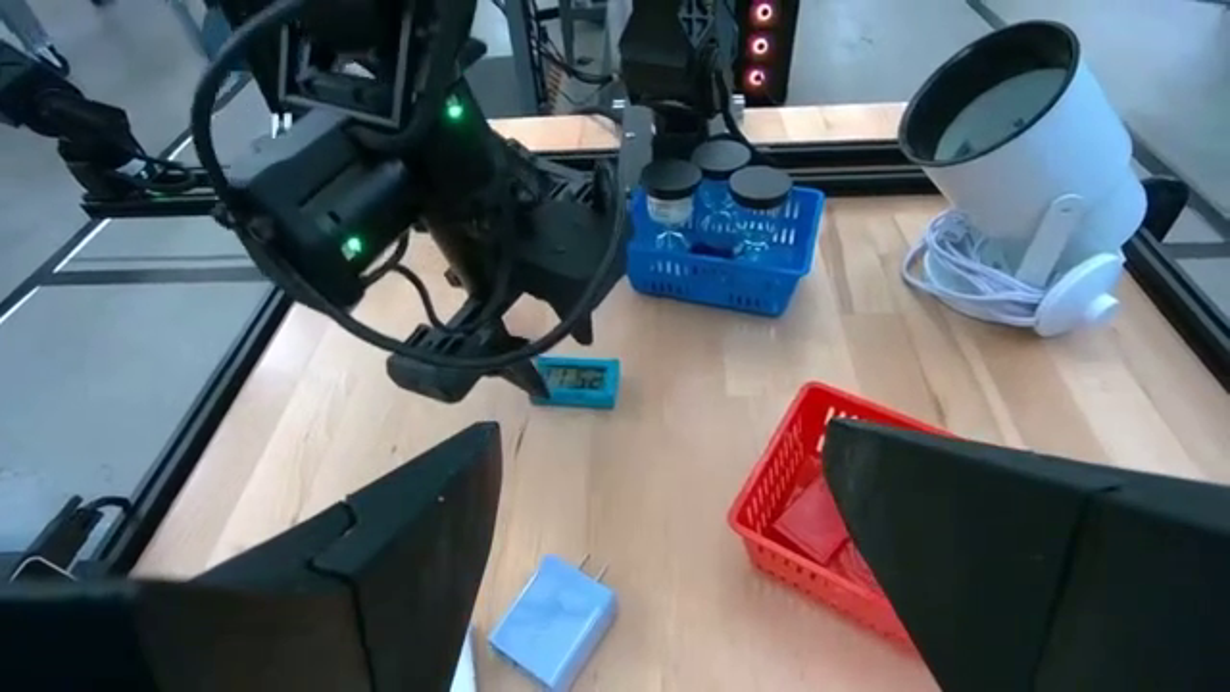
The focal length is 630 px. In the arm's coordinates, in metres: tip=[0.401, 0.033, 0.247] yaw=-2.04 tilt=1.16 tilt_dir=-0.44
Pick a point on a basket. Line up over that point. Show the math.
Basket: at (750, 287)
Spot straight below the gripper: below the picture
Error right in the picture: about 0.078 m
Error up in the picture: about 0.311 m
Picture right, in the arm's axes = (cos(yaw), sin(yaw)) = (cos(-2.04), sin(-2.04)) = (-0.452, -0.892)
Picture up, in the arm's axes = (-sin(yaw), cos(yaw)) = (0.892, -0.452)
Move = error right * picture right + error up * picture up = 0.078 * (-0.452, -0.892) + 0.311 * (0.892, -0.452) = (0.242, -0.210) m
New position = tip + move = (0.401, 0.033) + (0.242, -0.210) = (0.643, -0.177) m
Length of the move = sqrt(0.242^2 + (-0.210)^2) = 0.320 m
Lined up before moving (within 0.02 m)? 0.320 >= 0.02, so no
